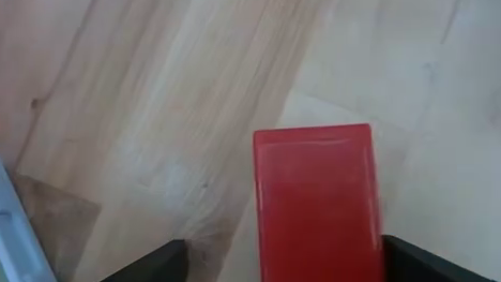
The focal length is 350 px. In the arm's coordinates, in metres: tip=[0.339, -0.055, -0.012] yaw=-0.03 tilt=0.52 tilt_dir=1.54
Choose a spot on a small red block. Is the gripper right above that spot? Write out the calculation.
Small red block: at (321, 238)
Spot straight below the gripper: (285, 249)
Error right in the picture ≈ 0.008 m
Error up in the picture ≈ 0.003 m
Picture right, in the arm's axes = (cos(yaw), sin(yaw)) = (cos(-0.03), sin(-0.03)) = (1.000, -0.030)
Picture up, in the arm's axes = (-sin(yaw), cos(yaw)) = (0.030, 1.000)
Move = error right × picture right + error up × picture up = 0.008 × (1.000, -0.030) + 0.003 × (0.030, 1.000) = (0.008, 0.003) m
Target = tip + move = (0.339, -0.055) + (0.008, 0.003) = (0.347, -0.052) m
Distance to move = √(0.008² + 0.003²) = 0.009 m
Lined up (within 0.02 m)? 0.009 < 0.02, so yes
